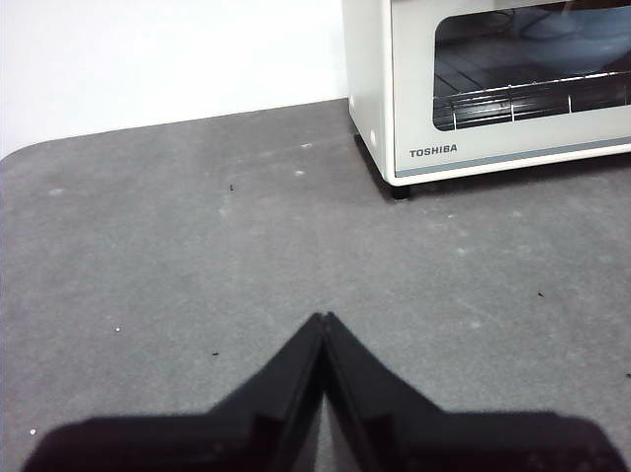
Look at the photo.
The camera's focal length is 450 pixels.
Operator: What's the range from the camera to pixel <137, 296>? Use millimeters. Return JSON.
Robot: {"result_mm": 344}
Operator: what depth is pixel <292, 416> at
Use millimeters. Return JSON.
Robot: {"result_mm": 79}
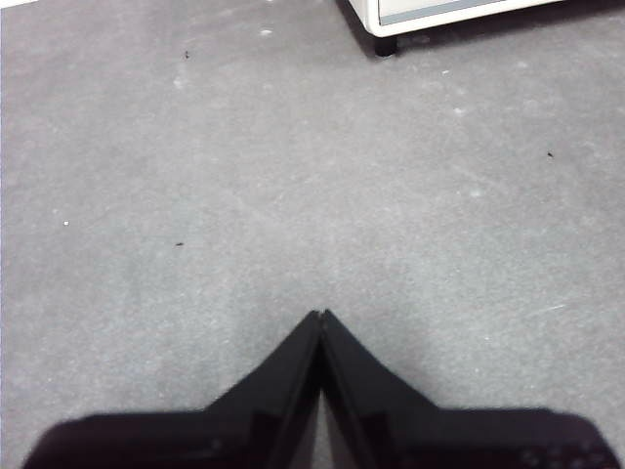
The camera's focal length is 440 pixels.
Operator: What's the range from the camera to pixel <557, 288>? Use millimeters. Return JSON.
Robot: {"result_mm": 197}
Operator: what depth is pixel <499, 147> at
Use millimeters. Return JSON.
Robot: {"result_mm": 267}
